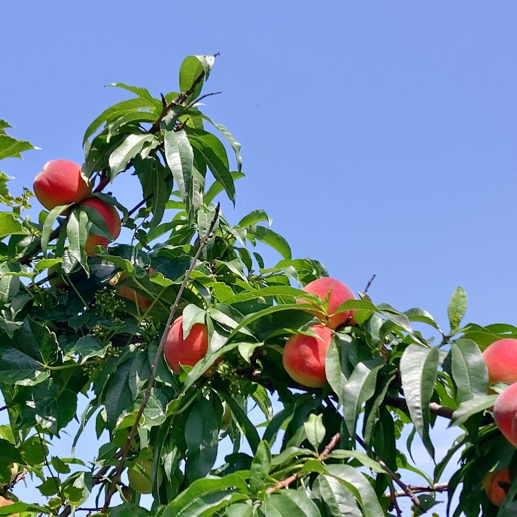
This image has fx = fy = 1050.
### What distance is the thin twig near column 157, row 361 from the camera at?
45.8 inches

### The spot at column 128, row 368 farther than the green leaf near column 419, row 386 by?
7.6 inches

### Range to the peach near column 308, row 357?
46.9 inches

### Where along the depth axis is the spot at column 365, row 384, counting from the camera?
44.9 inches

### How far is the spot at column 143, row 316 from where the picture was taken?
53.4 inches

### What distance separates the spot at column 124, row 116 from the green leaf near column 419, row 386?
21.2 inches

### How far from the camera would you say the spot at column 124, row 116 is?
54.8 inches

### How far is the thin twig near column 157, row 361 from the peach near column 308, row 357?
6.8 inches

